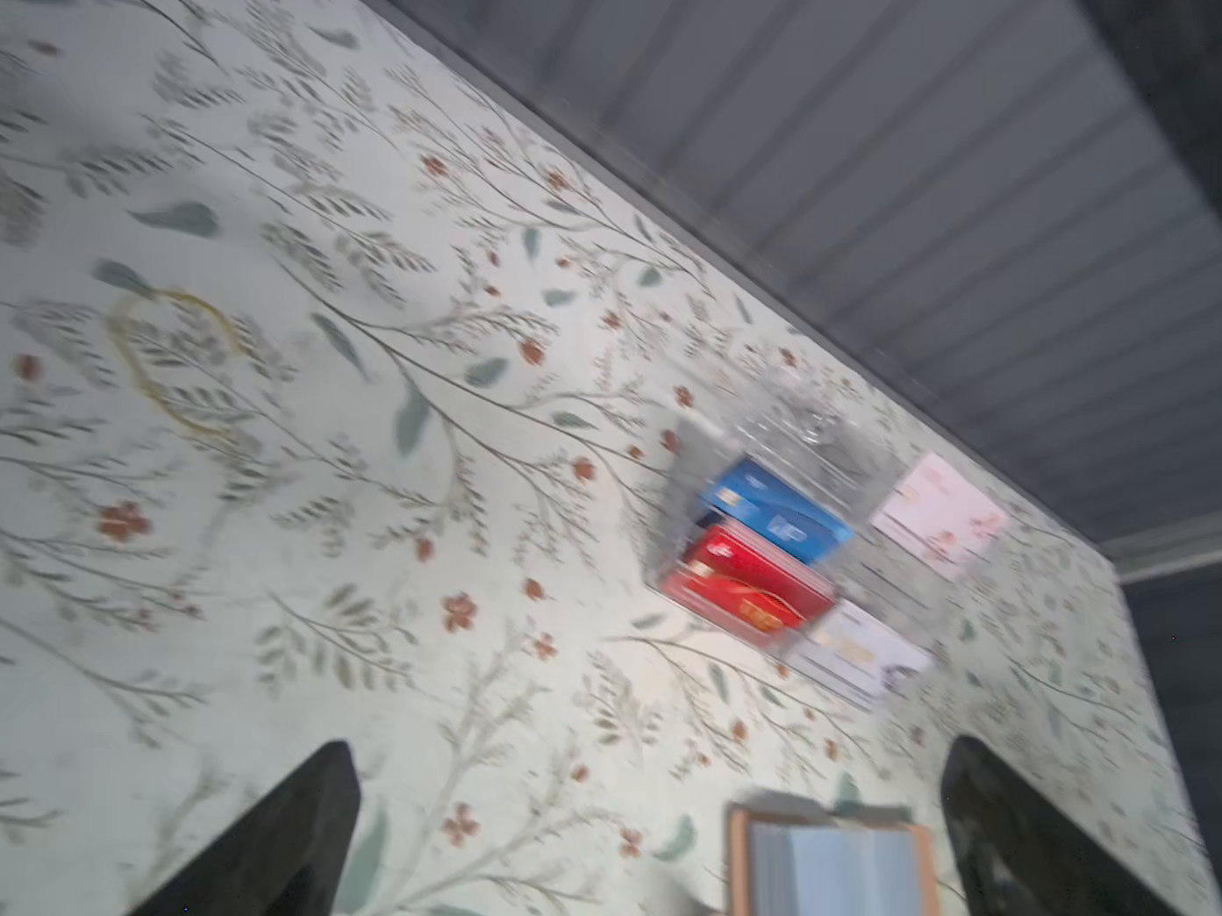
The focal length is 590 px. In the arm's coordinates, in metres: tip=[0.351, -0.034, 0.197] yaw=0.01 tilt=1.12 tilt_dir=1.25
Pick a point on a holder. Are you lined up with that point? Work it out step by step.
Holder: pixel (833, 883)
Going straight down, the gripper lands at: (368, 811)
Error right in the picture: about 0.234 m
Error up in the picture: about -0.030 m
Picture right, in the arm's axes = (cos(yaw), sin(yaw)) = (cos(0.01), sin(0.01)) = (1.000, 0.010)
Picture up, in the arm's axes = (-sin(yaw), cos(yaw)) = (-0.010, 1.000)
Move = error right * picture right + error up * picture up = 0.234 * (1.000, 0.010) + (-0.030) * (-0.010, 1.000) = (0.234, -0.028) m
Target = tip + move = (0.351, -0.034) + (0.234, -0.028) = (0.585, -0.062) m
Length of the move = sqrt(0.234^2 + (-0.028)^2) = 0.236 m
Lined up (within 0.02 m)? 0.236 >= 0.02, so no
